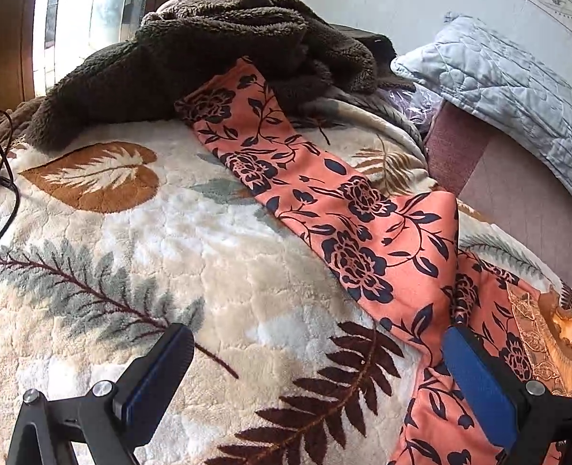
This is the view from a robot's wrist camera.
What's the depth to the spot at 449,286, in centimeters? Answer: 21.4 cm
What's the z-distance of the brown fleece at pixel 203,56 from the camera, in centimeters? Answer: 29.8 cm
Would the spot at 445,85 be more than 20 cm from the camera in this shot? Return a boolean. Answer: True
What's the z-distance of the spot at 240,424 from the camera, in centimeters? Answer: 13.6 cm
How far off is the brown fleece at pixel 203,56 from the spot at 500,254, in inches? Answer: 19.1 in
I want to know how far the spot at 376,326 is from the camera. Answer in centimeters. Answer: 21.4 cm
